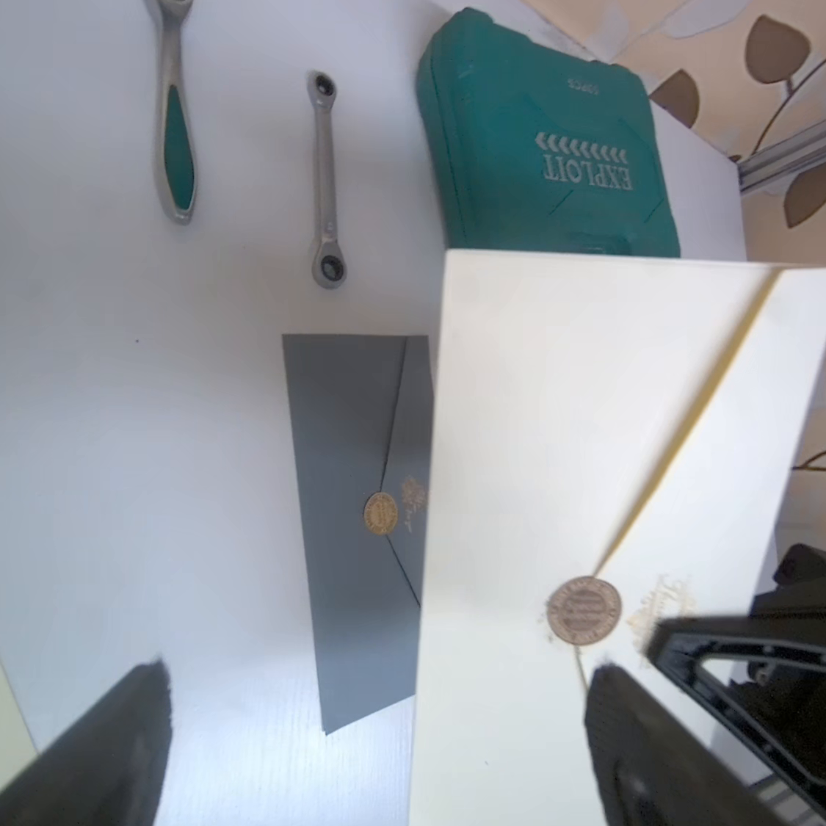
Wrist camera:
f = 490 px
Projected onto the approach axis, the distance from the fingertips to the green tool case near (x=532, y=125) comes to thirty-five centimetres.
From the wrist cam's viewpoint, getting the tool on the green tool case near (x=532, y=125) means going up.
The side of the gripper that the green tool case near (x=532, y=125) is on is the right.
